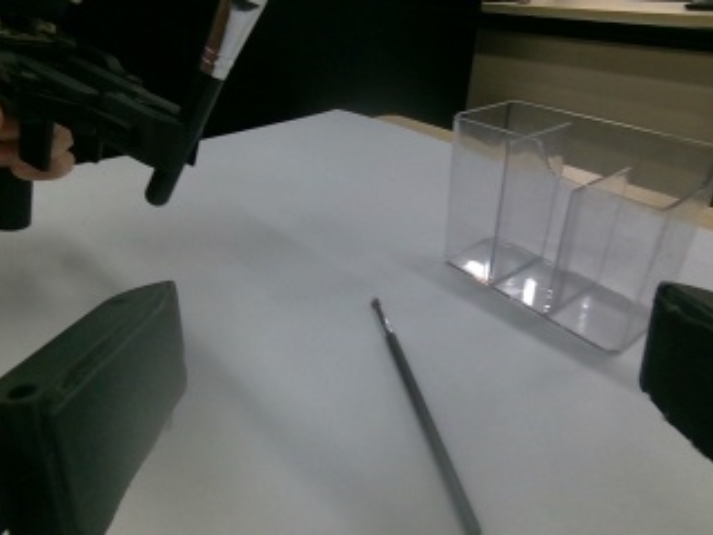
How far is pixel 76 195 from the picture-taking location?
44.6 cm

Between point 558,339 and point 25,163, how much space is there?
0.298m

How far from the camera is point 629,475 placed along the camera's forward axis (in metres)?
0.192

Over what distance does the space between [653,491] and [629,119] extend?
144.6 cm

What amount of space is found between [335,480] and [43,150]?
20.1 cm

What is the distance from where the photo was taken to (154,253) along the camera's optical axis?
1.157 feet

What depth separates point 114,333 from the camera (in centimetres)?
7.0

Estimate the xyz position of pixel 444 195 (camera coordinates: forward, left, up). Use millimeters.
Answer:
(430, -79, 65)

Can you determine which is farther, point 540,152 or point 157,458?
point 540,152

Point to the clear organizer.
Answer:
(578, 210)

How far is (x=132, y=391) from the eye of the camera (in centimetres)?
7.1

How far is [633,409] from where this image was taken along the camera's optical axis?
22.1 cm

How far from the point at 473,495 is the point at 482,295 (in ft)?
0.449

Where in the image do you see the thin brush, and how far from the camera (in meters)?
(422, 420), 0.217 meters

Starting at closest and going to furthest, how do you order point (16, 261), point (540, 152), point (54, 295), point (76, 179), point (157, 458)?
1. point (157, 458)
2. point (540, 152)
3. point (54, 295)
4. point (16, 261)
5. point (76, 179)

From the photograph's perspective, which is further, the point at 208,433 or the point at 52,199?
the point at 52,199

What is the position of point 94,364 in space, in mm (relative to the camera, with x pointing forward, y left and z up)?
(63, 34, -13)

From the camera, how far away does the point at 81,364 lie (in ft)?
0.205

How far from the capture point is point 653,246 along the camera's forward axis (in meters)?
0.216
